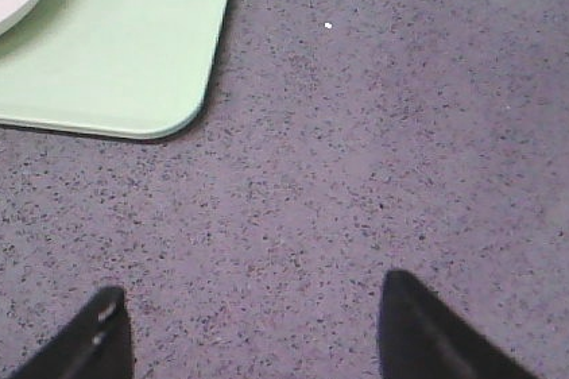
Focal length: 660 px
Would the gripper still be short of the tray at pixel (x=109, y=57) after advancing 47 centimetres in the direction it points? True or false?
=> False
